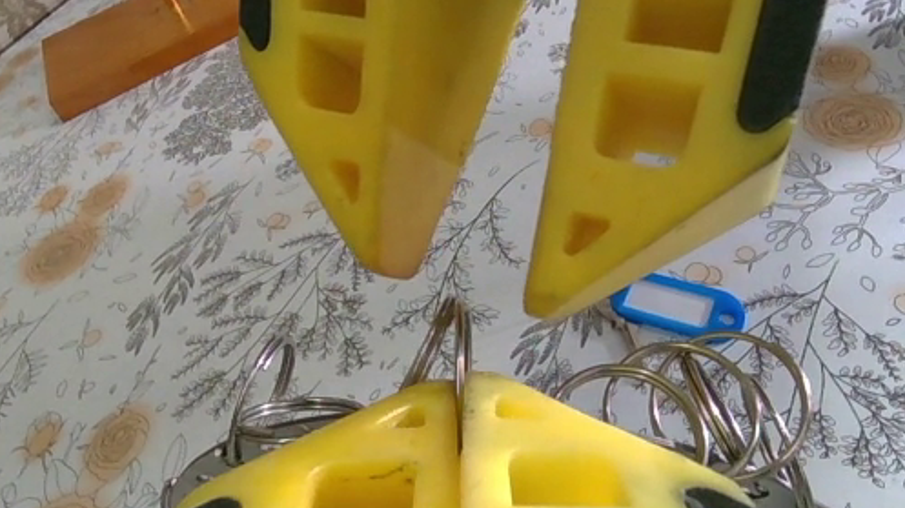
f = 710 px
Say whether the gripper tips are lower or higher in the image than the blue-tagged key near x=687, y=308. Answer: lower
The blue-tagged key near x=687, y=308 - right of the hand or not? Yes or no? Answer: yes
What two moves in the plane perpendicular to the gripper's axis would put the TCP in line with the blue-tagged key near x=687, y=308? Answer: right by 8.5 centimetres; down by 9.3 centimetres
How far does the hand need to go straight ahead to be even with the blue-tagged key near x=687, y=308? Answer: 14.0 centimetres
